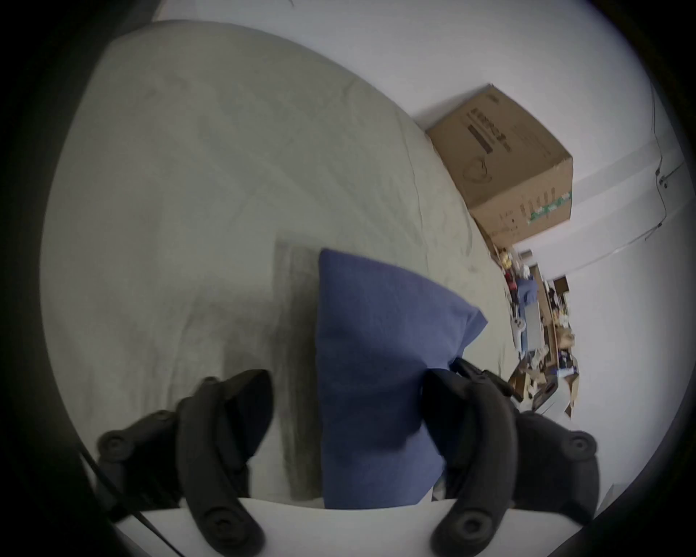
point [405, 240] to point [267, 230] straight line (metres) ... 0.174
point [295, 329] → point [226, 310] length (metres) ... 0.045
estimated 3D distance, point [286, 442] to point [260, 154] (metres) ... 0.224
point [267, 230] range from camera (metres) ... 0.137
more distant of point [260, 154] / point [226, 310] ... point [260, 154]
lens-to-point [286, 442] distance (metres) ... 0.095
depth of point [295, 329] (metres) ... 0.127
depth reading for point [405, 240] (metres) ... 0.253
